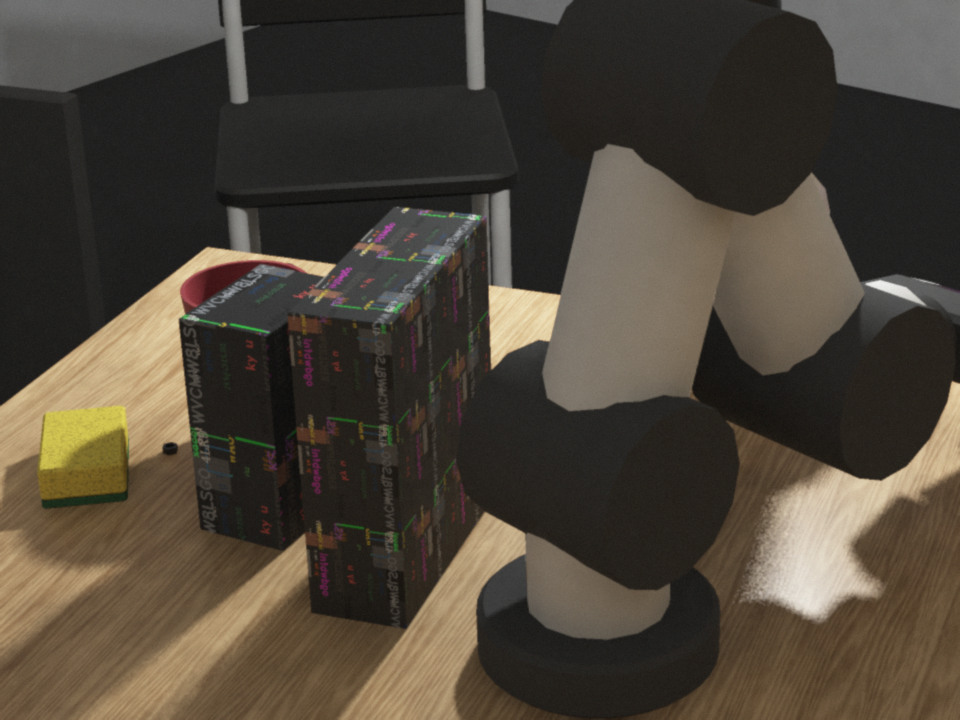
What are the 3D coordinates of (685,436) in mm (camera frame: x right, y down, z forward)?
(108, 40, 1071)

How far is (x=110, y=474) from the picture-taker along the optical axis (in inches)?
52.57

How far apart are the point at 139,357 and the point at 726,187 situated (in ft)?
2.11

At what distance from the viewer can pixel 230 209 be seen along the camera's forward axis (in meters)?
2.93

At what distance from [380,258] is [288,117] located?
202.8 cm

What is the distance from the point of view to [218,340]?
1.24 metres

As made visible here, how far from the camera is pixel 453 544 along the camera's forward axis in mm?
1264

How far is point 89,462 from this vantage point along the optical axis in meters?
1.33

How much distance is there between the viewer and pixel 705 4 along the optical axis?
3.398 ft

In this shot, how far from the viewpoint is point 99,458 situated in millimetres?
1340

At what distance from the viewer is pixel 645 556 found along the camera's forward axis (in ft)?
3.54

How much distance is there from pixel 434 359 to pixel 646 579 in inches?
7.61

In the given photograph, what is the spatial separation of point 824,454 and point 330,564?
0.962 ft

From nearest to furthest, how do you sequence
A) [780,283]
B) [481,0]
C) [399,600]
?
[780,283]
[399,600]
[481,0]

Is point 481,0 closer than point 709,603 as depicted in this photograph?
No

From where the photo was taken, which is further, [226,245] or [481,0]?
[226,245]

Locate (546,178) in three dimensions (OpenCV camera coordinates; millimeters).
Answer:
(136, -372, 4188)
